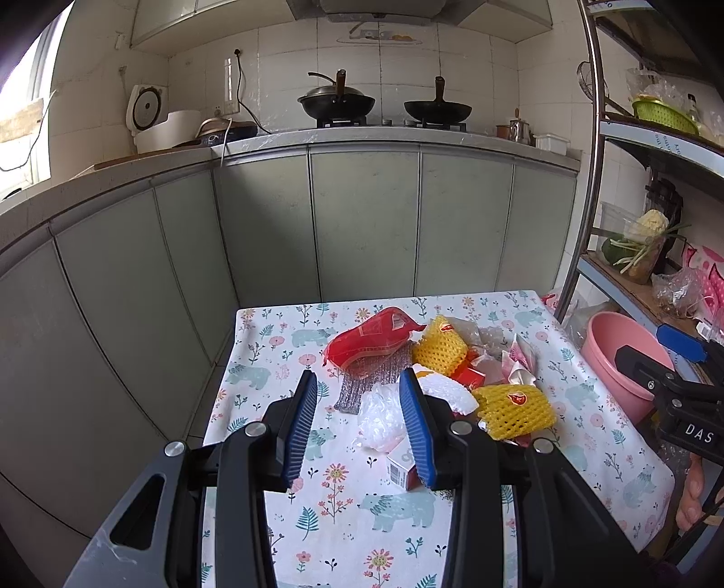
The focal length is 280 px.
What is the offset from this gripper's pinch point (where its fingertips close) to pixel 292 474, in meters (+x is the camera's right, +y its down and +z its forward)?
(-0.020, 0.014, -0.061)

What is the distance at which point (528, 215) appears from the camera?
0.988 m

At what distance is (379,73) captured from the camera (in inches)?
42.74

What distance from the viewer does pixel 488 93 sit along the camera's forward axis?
3.668 ft

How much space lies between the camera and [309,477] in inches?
8.56

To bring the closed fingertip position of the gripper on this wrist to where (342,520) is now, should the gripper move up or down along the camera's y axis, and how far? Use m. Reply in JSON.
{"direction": "down", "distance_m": 0.142}

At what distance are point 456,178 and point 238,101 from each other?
1.233 metres

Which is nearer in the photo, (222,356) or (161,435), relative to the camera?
(161,435)

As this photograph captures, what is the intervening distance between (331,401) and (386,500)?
0.127m

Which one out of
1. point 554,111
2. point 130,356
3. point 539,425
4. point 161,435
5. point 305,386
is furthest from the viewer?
point 554,111

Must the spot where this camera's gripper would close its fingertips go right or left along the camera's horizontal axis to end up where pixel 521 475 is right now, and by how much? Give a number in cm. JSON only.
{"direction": "right", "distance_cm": 4.6}

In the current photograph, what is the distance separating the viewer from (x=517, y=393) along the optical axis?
213 mm

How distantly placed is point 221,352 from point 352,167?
0.842 m

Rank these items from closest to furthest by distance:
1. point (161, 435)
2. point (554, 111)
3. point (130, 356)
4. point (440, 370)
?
point (440, 370) < point (130, 356) < point (161, 435) < point (554, 111)

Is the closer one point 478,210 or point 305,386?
point 305,386

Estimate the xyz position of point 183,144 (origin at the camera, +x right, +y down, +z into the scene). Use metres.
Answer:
(-0.623, -0.573, 0.705)

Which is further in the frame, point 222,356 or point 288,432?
point 222,356

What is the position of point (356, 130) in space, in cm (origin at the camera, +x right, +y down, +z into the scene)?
(-1.3, -59.8, 80.8)

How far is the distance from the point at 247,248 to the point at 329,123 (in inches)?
25.56

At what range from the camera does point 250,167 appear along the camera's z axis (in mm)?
861

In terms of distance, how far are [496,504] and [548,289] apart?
4.903ft

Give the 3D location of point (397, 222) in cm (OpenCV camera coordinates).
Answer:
(13.9, -32.3, 101.3)

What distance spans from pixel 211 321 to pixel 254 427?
977mm

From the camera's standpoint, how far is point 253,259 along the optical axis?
41.91 inches

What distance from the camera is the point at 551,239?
41.04 inches

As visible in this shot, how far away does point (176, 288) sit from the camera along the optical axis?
69.2 cm

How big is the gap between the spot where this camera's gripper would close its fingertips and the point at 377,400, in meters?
0.122
